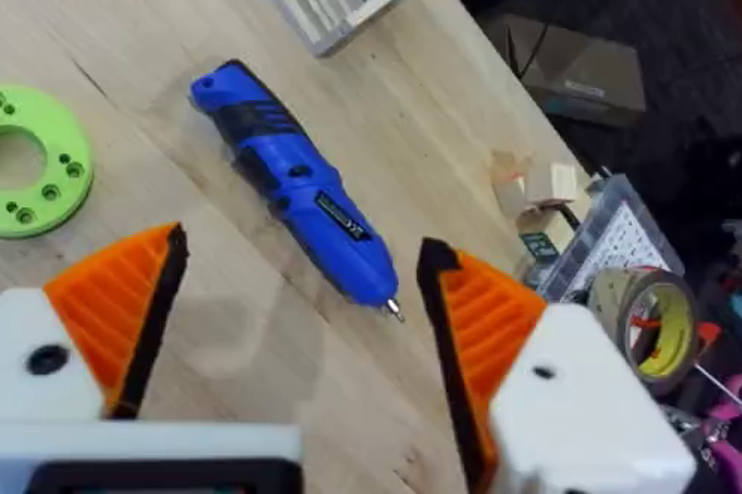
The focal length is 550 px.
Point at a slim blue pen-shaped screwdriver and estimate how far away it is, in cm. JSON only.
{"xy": [293, 193], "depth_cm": 36.7}
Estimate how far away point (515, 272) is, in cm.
49.8
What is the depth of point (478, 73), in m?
0.510
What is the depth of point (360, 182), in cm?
43.5
